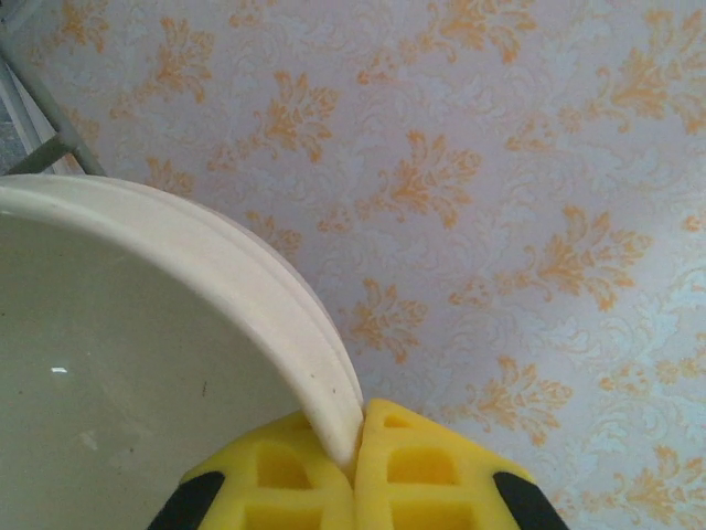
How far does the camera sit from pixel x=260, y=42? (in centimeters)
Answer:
26.9 centimeters
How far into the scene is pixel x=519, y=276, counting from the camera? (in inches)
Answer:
9.6 inches
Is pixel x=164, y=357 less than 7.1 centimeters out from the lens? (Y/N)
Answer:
N
